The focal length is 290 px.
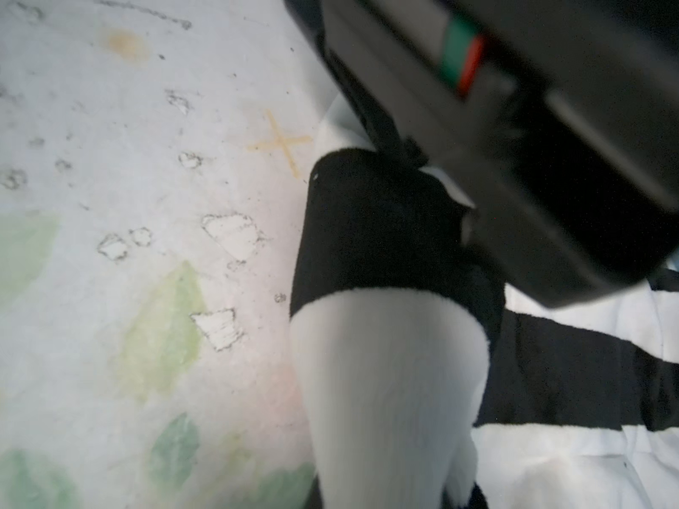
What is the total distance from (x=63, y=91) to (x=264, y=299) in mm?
96

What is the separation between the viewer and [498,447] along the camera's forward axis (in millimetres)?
140

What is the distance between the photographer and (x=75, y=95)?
112 millimetres

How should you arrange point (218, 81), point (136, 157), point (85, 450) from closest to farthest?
point (85, 450), point (136, 157), point (218, 81)

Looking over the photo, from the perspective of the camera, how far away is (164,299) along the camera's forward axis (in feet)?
0.355

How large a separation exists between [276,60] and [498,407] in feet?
0.676

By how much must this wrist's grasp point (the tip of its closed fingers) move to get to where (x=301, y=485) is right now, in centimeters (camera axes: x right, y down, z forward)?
(-2.4, 3.1, 1.8)

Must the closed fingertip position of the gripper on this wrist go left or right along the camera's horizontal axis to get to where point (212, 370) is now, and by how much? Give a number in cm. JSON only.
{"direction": "left", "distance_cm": 5.6}

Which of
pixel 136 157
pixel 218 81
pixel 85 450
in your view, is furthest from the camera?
pixel 218 81

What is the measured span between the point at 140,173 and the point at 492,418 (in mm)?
191

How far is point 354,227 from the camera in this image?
0.086m

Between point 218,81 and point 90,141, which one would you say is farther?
point 218,81

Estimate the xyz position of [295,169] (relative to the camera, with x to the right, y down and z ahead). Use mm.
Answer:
(-21, -38, 142)

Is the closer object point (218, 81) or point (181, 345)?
point (181, 345)

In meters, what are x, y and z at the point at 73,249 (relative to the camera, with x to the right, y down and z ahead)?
(-0.086, -0.001, 0.102)

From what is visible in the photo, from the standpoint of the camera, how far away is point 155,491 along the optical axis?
95 millimetres

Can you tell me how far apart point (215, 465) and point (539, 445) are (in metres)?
0.166

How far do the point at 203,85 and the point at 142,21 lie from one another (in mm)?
30

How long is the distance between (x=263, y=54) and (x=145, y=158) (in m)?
0.077

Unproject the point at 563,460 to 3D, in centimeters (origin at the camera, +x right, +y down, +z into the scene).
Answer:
(13.0, 11.1, 15.1)

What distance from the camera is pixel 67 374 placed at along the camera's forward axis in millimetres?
94

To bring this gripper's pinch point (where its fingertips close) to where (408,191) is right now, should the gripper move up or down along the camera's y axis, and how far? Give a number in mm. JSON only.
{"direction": "up", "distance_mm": 72}

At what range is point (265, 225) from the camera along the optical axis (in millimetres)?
129

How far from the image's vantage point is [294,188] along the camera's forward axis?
5.50 inches

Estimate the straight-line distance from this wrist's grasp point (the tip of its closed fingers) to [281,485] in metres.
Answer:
0.045

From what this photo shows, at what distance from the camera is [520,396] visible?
0.152 metres

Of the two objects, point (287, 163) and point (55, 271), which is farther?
point (287, 163)
